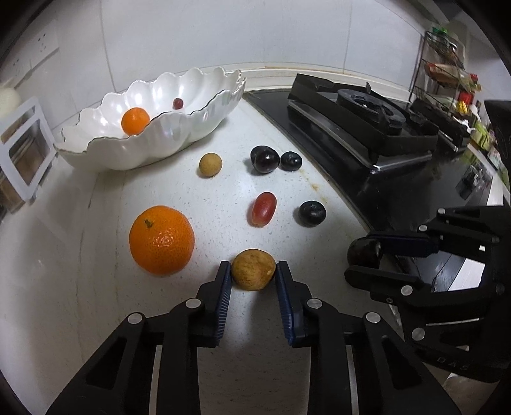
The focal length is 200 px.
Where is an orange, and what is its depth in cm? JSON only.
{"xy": [162, 238], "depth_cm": 10.8}
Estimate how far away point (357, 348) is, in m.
0.059
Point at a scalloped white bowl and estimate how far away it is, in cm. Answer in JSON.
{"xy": [96, 144], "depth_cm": 11.7}
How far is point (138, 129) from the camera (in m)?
0.217
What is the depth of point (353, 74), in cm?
42.5
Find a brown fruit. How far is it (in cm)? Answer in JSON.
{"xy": [252, 270], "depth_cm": 10.8}
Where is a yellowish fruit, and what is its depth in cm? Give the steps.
Position in the image: (210, 164)
Edges: (199, 165), (222, 165)
Apparent size = 222 − 199 = 23 px
Real size ≈ 2.2 cm
Depth = focal length × real size / apparent size = 200 × 2.2 / 23 = 19.1 cm
